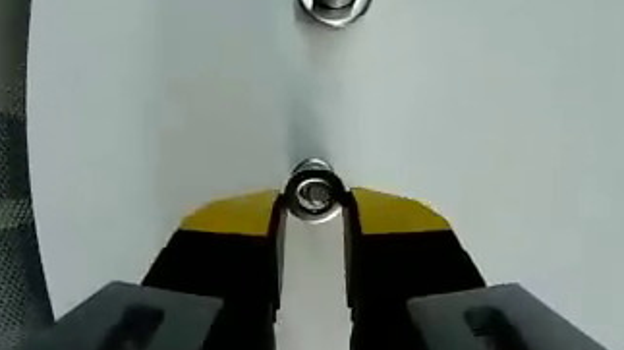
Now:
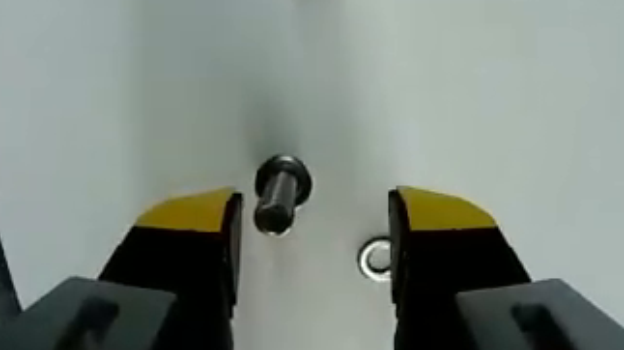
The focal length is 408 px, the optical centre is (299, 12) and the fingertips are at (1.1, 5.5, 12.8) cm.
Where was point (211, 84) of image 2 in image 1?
[241, 129]
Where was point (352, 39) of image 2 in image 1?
[359, 100]
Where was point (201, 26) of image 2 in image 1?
[233, 83]
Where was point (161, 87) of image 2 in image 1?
[197, 129]
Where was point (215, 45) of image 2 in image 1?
[245, 100]
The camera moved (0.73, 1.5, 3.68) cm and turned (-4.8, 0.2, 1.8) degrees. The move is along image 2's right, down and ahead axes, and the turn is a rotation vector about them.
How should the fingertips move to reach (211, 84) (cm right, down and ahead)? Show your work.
In image 1: (241, 129)
Lens distortion: small
Corrected for the turn = (241, 129) rotated by (4.8, -0.2, -1.8) degrees = (244, 95)
Shift in x = 244 - 211 = 33 px
Pixels from centre = 244 - 299 = -55 px
Depth = (focal length · move right - pixels from centre · move ahead) / shift = (408 · 0.73 - (-55) · 3.68) / 33 = (297.84 - (-202.4)) / 33 = 500.24 / 33 = 15.2 cm
Right of the camera = (x - centre x) · depth / focal length = (211 - 299) · 15.2 / 408 = -3.3 cm
Down from the camera = (y - centre y) · depth / focal length = (84 - 12) · 15.2 / 408 = 2.7 cm
From the fingertips = (right, down, depth) - fingertips = (-3.3, 2.7, 15.2) - (1.1, 5.5, 12.8) = (-4.4, -2.8, 2.4) cm
Would the fingertips close on that exact spot? no
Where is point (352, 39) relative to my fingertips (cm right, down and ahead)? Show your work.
In image 1: (359, 100)
Lens distortion: too large to triangulate
Depth ≈ 16.1 cm
Right of the camera = (x - centre x) · depth / focal length = (352 - 299) · 16.1 / 408 = 2.1 cm
Down from the camera = (y - centre y) · depth / focal length = (39 - 12) · 16.1 / 408 = 1.1 cm
From the fingertips = (right, down, depth) - fingertips = (2.1, 1.1, 16.1) - (1.1, 5.5, 12.8) = (1.0, -4.4, 3.3) cm
Would the fingertips close on that exact spot? no
